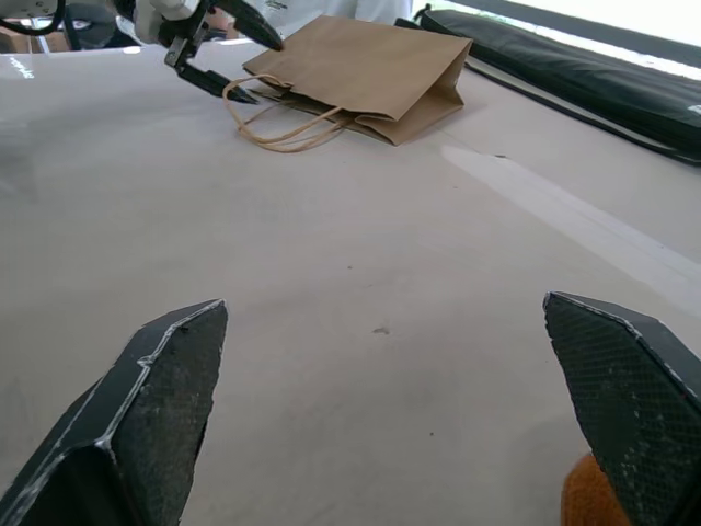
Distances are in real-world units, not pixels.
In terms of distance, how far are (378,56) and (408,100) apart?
0.09m

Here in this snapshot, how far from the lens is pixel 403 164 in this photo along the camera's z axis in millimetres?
358

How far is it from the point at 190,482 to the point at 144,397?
24 millimetres

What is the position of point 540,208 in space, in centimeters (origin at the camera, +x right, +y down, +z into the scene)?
(14.2, -3.9, 31.5)

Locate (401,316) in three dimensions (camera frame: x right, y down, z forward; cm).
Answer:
(2.9, 2.8, 22.4)

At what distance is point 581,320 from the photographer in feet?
0.28

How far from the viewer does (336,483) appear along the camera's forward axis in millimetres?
154

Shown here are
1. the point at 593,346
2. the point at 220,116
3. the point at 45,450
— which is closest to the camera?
the point at 45,450

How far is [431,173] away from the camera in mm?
348

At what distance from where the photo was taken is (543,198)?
32.6 centimetres

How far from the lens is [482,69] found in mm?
559

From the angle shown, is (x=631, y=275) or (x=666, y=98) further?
(x=666, y=98)

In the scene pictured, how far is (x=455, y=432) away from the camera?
16.9 cm

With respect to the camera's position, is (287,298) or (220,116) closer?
(287,298)

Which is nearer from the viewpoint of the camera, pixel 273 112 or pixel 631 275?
pixel 631 275

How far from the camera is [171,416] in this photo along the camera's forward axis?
7.1 cm

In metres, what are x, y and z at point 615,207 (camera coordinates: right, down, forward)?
(0.202, -0.041, 0.321)

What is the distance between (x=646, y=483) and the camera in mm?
67

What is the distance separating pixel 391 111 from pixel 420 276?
0.610 feet

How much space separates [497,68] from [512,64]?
2.0cm

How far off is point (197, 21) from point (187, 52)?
27mm

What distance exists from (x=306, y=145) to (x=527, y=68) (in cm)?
34.4

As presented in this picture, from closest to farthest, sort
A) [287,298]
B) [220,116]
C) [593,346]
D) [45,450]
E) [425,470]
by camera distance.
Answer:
[45,450] → [593,346] → [425,470] → [287,298] → [220,116]
